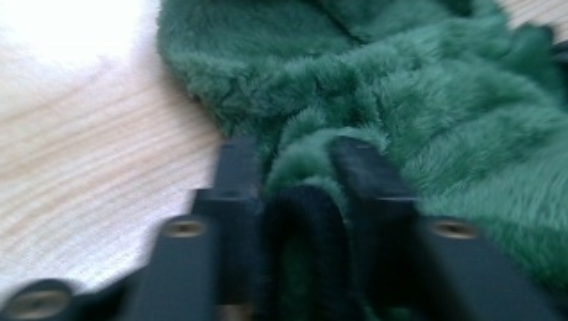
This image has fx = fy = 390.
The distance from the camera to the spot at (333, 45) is 14.2 centimeters.
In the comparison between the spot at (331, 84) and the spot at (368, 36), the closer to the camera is the spot at (331, 84).
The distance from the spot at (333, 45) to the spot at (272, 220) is 7.9 centimeters.
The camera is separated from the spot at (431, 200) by 9.7 centimeters.
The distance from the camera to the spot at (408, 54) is 11.6 centimeters.
